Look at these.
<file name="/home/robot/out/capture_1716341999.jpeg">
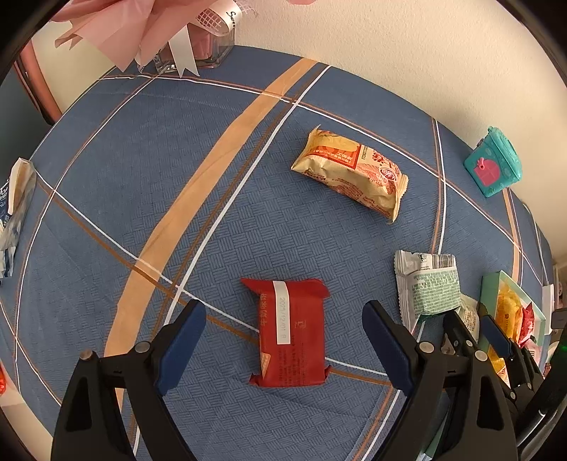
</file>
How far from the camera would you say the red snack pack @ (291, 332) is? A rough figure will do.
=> ~124 mm
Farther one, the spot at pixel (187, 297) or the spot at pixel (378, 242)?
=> the spot at pixel (378, 242)
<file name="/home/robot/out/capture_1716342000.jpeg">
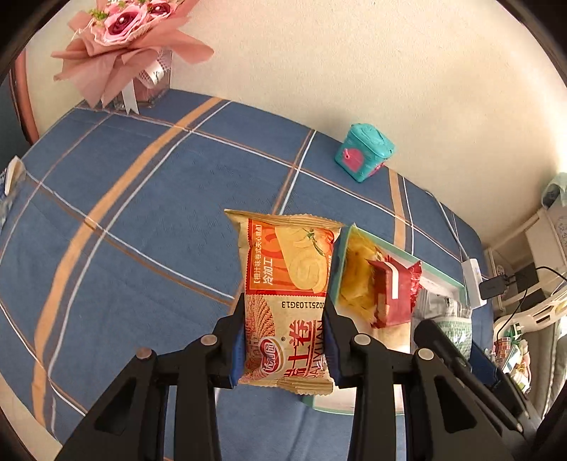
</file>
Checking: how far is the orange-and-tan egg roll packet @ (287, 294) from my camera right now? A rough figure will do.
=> ~93 mm
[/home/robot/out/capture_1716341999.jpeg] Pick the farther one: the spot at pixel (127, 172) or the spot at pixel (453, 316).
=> the spot at pixel (127, 172)
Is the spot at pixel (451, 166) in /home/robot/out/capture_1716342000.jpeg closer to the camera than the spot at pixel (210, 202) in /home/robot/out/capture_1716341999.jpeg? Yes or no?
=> no
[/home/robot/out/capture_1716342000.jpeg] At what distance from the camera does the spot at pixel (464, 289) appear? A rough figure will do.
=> ~304 mm
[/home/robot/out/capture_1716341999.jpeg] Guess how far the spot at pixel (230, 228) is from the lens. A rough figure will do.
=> ~162 mm
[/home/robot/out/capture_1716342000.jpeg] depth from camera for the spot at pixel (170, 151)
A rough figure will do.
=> ~289 mm
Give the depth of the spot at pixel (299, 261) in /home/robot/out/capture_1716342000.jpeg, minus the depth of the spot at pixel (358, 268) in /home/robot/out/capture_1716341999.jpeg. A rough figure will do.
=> -66 mm
